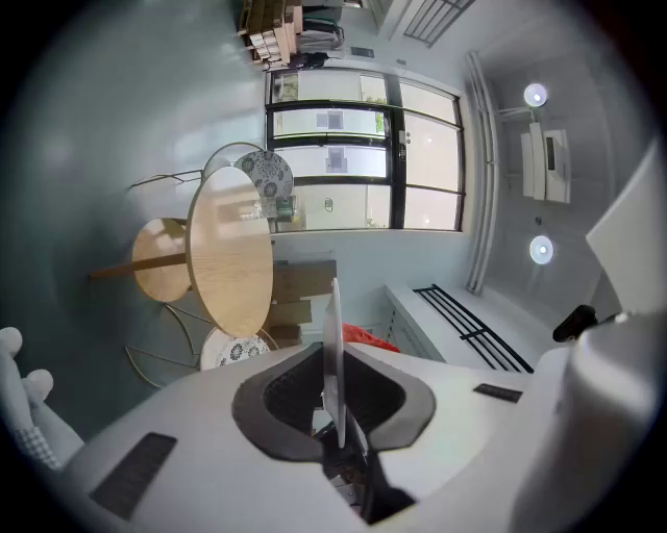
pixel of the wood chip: Can't see any wood chip
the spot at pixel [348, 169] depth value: 2.64 m
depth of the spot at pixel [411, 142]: 2.47 m
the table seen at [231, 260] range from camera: 0.40 m
